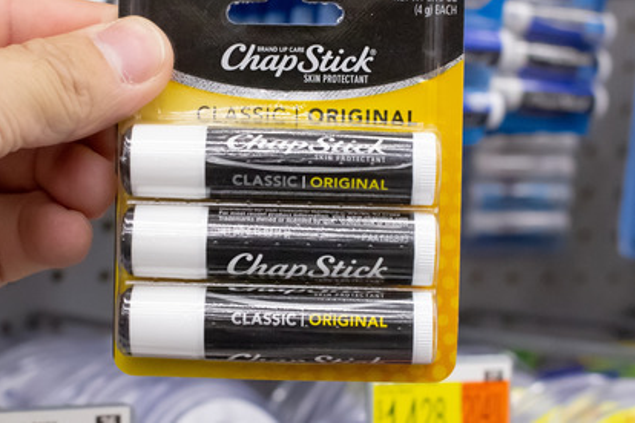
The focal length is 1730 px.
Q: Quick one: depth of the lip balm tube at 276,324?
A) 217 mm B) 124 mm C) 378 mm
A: C
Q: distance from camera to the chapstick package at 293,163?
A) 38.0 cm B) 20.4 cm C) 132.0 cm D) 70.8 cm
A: A
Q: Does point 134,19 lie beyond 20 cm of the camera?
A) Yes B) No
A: A
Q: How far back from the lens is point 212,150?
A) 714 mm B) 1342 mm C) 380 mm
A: C
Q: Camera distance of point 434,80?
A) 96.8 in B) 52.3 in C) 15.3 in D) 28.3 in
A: C
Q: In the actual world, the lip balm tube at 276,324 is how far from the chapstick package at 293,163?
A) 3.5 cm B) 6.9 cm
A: A
